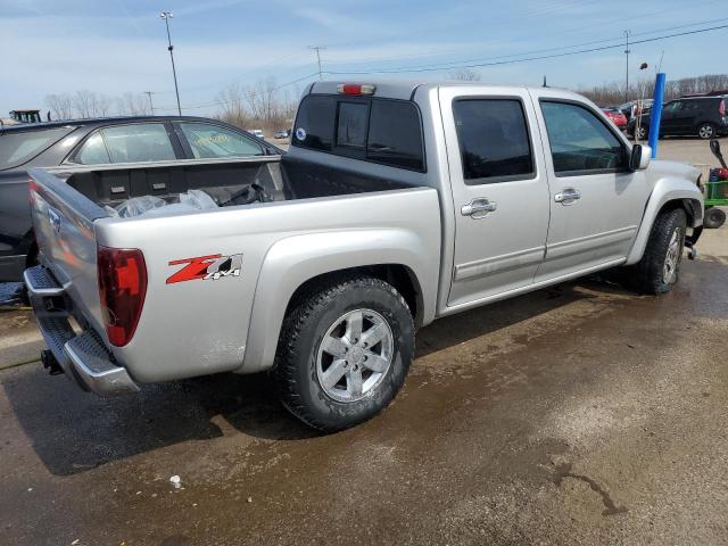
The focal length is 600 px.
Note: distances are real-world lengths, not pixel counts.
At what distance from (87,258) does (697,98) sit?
88.5 feet

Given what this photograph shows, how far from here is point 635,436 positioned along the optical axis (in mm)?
3189

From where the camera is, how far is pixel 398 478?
2.86 m

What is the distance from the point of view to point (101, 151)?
545 centimetres

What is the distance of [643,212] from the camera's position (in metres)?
4.79

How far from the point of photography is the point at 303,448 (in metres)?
3.12

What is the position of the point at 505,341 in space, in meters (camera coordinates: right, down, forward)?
(1.07, 0.52, 4.50)

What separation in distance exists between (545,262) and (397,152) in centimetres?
131

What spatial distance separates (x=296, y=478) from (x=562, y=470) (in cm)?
129

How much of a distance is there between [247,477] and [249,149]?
4388mm

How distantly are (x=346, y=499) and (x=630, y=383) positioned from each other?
2.10 m

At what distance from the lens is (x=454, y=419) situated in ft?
11.1

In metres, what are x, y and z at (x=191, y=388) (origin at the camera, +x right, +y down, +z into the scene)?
(-1.11, 0.75, 3.85)

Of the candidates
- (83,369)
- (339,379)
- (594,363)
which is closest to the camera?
(83,369)

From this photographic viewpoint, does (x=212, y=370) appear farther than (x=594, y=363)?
No

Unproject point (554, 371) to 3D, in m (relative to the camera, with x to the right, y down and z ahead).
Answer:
(1.27, 0.66, 3.98)

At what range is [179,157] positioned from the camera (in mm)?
5812

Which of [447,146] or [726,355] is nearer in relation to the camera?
[447,146]

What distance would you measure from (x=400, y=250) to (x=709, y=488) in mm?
1838

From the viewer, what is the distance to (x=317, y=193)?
453cm

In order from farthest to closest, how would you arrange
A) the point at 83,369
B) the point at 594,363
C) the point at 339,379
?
the point at 594,363 > the point at 339,379 > the point at 83,369

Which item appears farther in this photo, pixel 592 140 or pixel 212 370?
pixel 592 140

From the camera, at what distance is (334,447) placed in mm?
3127
